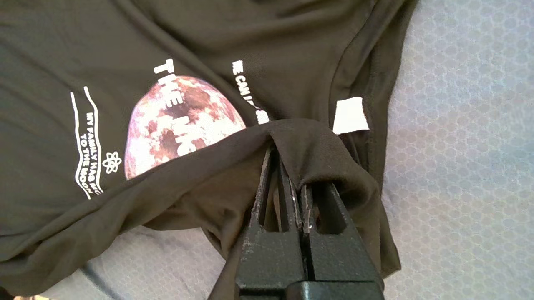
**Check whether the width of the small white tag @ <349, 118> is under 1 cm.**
no

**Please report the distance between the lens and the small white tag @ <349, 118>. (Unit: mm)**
203 mm

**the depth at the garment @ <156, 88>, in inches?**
10.1 in

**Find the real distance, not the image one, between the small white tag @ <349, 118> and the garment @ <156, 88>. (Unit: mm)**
181 mm

